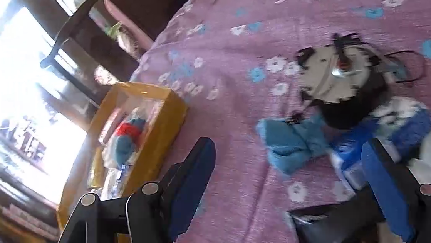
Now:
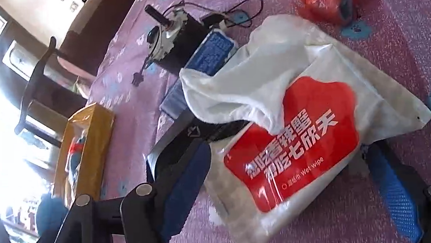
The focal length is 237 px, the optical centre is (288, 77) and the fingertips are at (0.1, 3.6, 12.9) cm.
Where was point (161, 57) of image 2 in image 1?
[332, 100]
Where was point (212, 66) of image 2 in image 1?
[412, 145]
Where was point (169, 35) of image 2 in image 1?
[340, 73]
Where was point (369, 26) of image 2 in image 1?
out of view
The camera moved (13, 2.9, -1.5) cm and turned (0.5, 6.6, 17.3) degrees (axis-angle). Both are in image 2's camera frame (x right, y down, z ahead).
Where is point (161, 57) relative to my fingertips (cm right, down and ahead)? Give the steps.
Match in image 1: (332, 100)
Lens distortion: too large to triangulate
Depth by eye ≈ 19.0 cm
Right of the camera ≈ -11.3 cm
Down from the camera ≈ -1.8 cm
Offset = (right, down, depth) - fingertips = (-11.3, -1.8, 19.0) - (0.1, 3.6, 12.9) = (-11.4, -5.4, 6.1) cm
Between the fingers? no
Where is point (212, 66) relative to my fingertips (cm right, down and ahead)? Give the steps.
Match in image 1: (412, 145)
Lens distortion: too large to triangulate
Depth by eye ≈ 16.2 cm
Right of the camera ≈ -5.4 cm
Down from the camera ≈ -0.7 cm
Offset = (right, down, depth) - fingertips = (-5.4, -0.7, 16.2) - (0.1, 3.6, 12.9) = (-5.5, -4.3, 3.3) cm
Between the fingers? no
